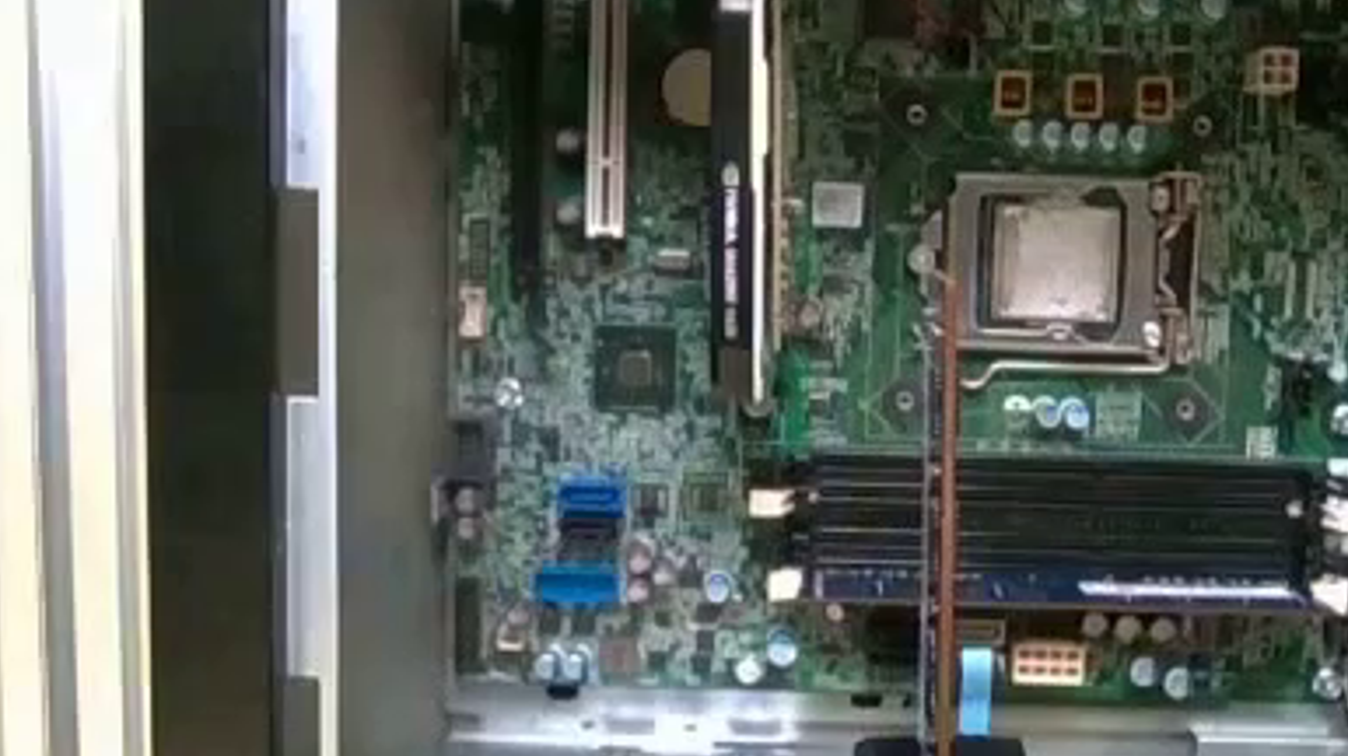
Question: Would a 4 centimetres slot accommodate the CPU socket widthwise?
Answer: Nope.

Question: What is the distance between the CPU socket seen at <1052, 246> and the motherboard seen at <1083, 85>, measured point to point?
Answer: 4.2 centimetres.

